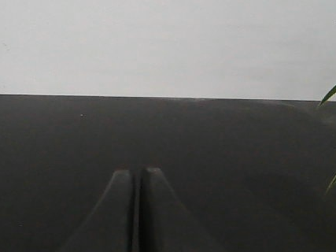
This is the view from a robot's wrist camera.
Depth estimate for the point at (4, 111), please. Its depth is about 29.0 inches.
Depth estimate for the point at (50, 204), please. Its depth is about 18.1 inches.
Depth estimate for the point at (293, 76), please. Its depth is about 34.9 inches.
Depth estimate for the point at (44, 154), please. Its depth is about 22.7 inches.
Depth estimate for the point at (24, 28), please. Its depth is about 31.1 inches.
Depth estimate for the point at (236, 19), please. Its depth is about 32.3 inches.
